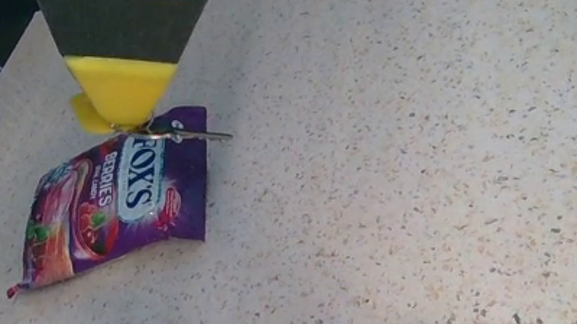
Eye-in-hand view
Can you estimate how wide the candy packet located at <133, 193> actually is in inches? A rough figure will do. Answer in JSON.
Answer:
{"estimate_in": 6}
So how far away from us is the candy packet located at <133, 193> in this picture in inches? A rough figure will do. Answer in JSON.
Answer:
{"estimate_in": 15}
